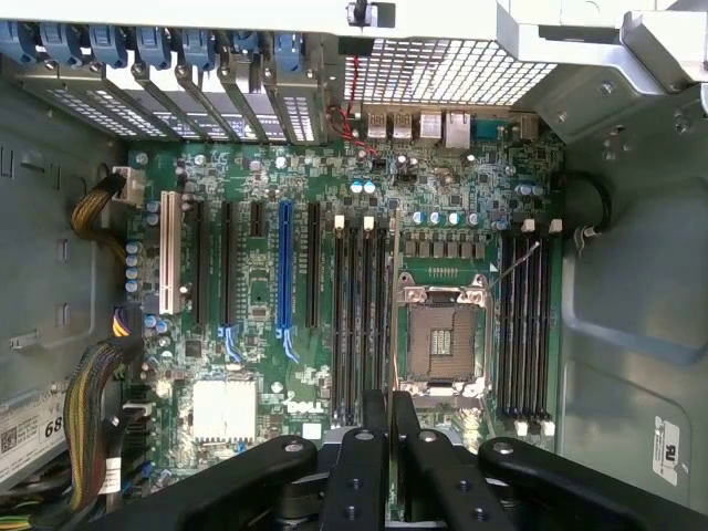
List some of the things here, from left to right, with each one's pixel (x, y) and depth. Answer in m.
blue plastic clip: [60, 41]; 0.191 m
blue plastic clip: [107, 43]; 0.190 m
blue plastic clip: [153, 43]; 0.191 m
white PCI slot: [170, 201]; 0.302 m
blue plastic clip: [198, 45]; 0.193 m
black RAM slot: [201, 228]; 0.310 m
black RAM slot: [229, 220]; 0.310 m
blue plastic clip: [242, 41]; 0.199 m
black RAM slot: [258, 228]; 0.313 m
green motherboard: [272, 287]; 0.321 m
blue PCI slot: [283, 321]; 0.315 m
blue plastic clip: [288, 47]; 0.195 m
black RAM slot: [313, 276]; 0.315 m
black RAM slot: [336, 375]; 0.321 m
red wire: [346, 133]; 0.309 m
black RAM slot: [351, 374]; 0.321 m
black RAM slot: [367, 237]; 0.318 m
black RAM slot: [382, 235]; 0.317 m
black RAM slot: [544, 250]; 0.324 m

